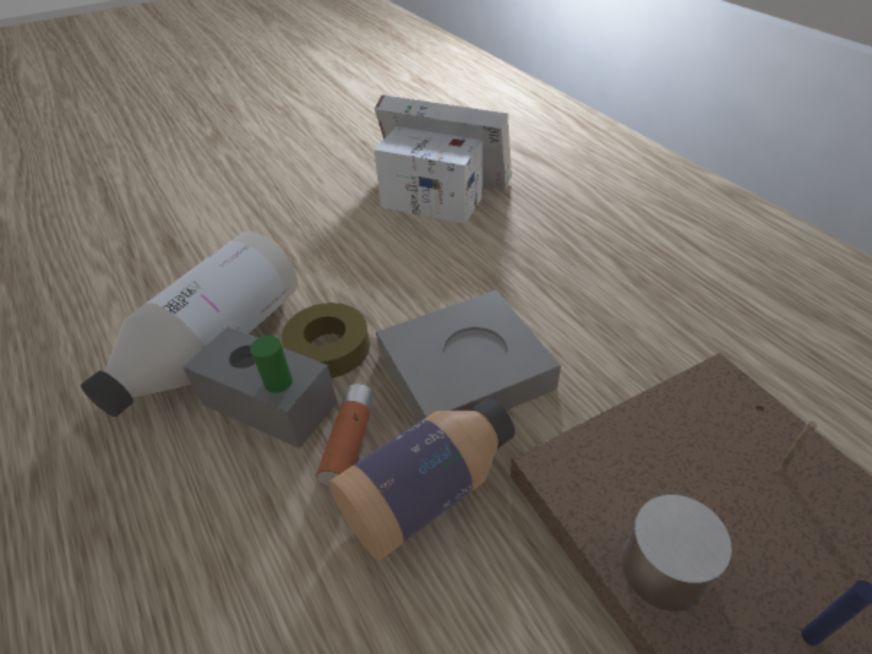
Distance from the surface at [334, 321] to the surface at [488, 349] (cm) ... 12.5
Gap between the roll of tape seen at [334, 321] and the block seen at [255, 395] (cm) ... 1.0
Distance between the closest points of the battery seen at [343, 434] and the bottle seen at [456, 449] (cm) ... 0.9
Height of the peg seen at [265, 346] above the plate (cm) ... 3.4
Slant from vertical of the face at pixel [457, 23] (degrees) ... 0
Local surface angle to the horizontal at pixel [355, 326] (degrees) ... 0
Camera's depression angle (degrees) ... 44
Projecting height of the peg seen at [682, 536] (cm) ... 3.6
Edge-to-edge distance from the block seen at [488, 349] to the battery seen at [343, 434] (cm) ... 1.9
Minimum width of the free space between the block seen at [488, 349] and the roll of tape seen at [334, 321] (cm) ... 0.9
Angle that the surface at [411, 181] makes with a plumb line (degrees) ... 0
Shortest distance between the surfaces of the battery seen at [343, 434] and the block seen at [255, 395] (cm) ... 0.8
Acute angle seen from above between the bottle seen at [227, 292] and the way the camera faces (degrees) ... 33
